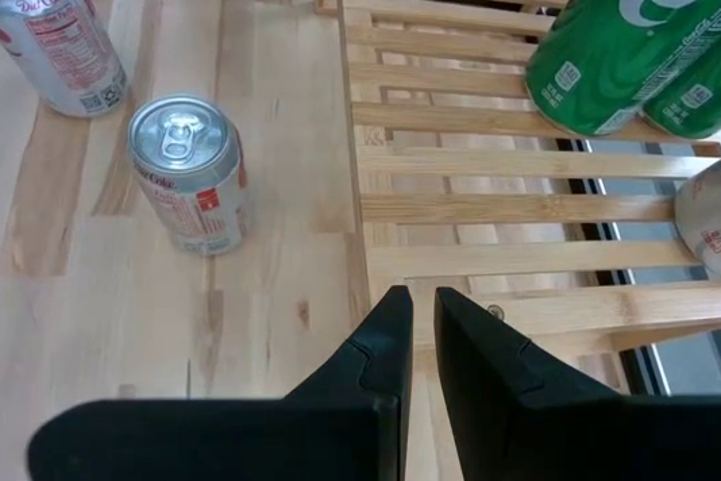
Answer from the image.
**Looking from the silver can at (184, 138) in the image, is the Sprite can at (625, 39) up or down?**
up

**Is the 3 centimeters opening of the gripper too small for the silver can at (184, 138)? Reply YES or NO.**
YES

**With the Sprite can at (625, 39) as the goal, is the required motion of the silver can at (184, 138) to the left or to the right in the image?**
right

